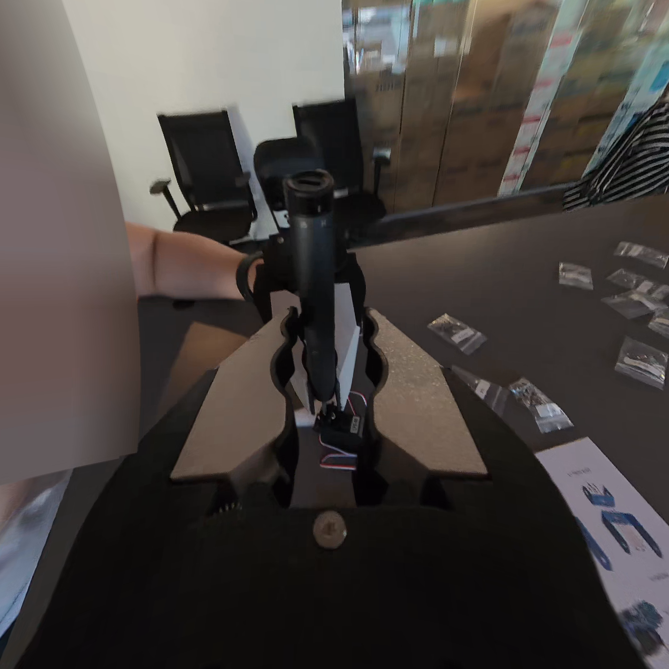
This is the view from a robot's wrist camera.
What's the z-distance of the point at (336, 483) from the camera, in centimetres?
25.2

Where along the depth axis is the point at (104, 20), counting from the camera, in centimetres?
148.4

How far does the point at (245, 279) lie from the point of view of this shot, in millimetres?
345

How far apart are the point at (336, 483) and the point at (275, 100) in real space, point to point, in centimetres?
238.1

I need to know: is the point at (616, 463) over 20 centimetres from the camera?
yes

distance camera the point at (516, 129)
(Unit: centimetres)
244.7

